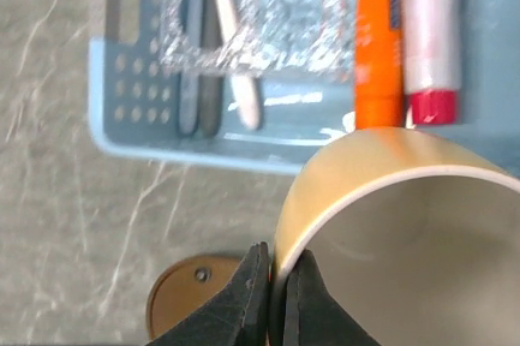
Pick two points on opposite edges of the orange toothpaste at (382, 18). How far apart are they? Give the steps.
Physical span ≈ 2.6 cm
Edge pixels: (356, 18), (400, 18)
Span in pixels = 400 − 356 = 44 px
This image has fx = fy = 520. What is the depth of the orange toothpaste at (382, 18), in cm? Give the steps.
Distance from the camera = focal length × physical span / span in pixels = 520 × 2.6 / 44 = 30.7 cm
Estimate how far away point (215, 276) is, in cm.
35.4
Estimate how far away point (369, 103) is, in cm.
31.1
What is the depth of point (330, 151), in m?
0.17
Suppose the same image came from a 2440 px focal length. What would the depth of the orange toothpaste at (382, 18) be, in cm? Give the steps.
Distance from the camera = focal length × physical span / span in pixels = 2440 × 2.6 / 44 = 144.2 cm
